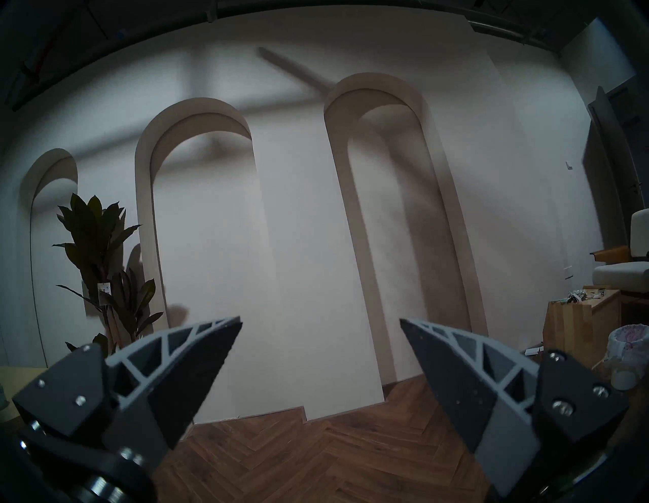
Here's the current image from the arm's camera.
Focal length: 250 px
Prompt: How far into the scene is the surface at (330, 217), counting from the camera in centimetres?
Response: 153cm

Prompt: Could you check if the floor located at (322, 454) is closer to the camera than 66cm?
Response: No

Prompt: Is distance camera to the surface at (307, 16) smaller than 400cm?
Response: Yes

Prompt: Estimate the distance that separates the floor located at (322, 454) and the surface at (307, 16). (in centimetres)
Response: 295cm

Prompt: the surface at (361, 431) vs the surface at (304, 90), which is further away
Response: The surface at (304, 90)

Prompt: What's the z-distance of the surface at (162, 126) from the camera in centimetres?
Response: 163cm

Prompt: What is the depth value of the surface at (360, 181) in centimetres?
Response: 177cm

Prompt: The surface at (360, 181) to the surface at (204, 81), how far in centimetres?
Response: 132cm

